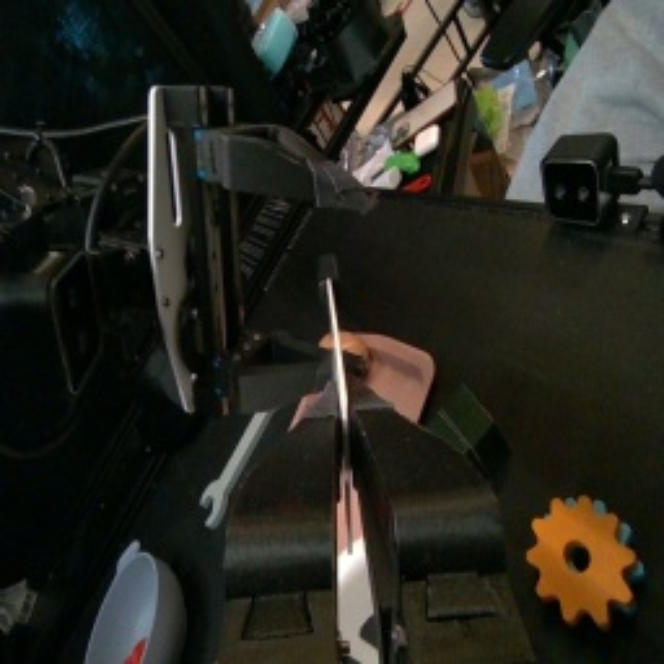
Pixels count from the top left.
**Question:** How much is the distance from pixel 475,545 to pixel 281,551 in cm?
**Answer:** 3.4 centimetres.

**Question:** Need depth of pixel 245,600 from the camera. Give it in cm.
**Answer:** 6.9 centimetres.

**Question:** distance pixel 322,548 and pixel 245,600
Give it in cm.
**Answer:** 1.5 centimetres.

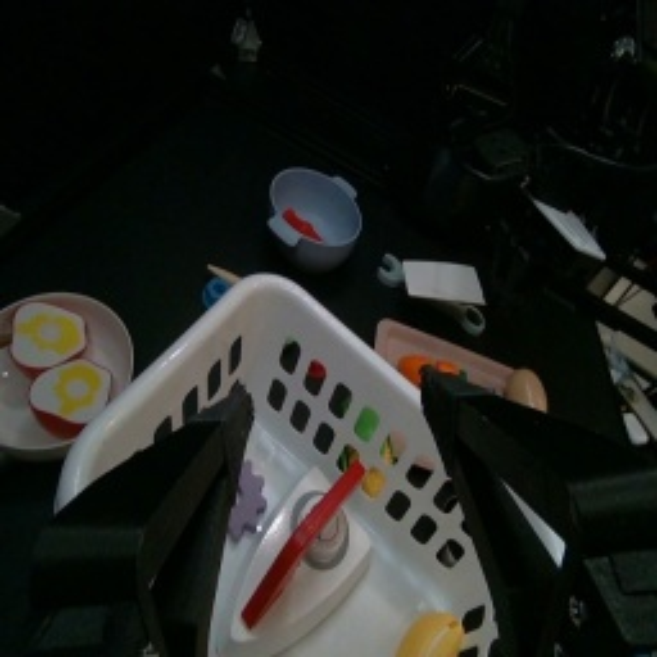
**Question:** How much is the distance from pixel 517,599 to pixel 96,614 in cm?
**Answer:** 9.3 centimetres.

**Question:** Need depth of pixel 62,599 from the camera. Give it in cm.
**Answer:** 6.8 centimetres.

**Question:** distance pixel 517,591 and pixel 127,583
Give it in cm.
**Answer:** 8.9 centimetres.

